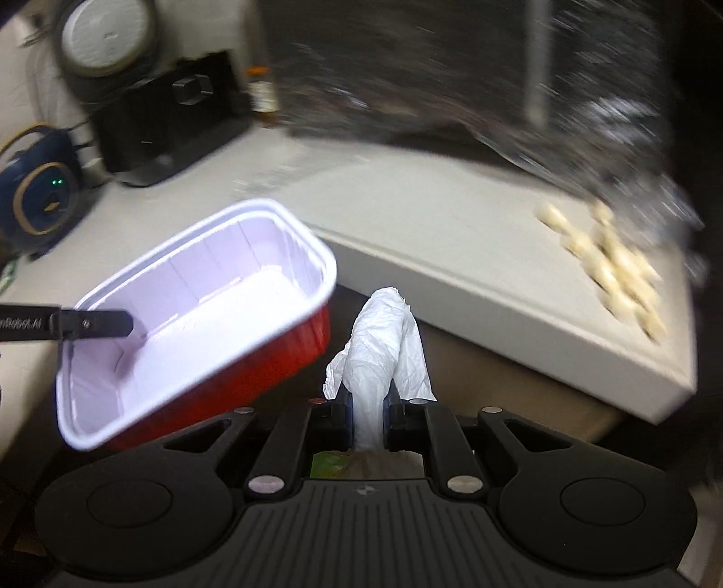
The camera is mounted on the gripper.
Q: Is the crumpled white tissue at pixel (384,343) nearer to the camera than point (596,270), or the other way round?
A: the crumpled white tissue at pixel (384,343)
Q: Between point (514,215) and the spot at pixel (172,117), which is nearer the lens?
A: point (514,215)
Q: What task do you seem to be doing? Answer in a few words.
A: Picking up a crumpled white tissue
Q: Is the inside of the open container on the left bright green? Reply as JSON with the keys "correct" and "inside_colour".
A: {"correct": false, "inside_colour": "white"}
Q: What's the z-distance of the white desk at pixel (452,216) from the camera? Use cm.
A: 26.3 cm
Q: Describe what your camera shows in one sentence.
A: A black gripper holds a crumpled white tissue beside a red container with a white interior, with a white tabletop behind that has a cluster of small cream-coloured pieces on it and dark objects at the back.
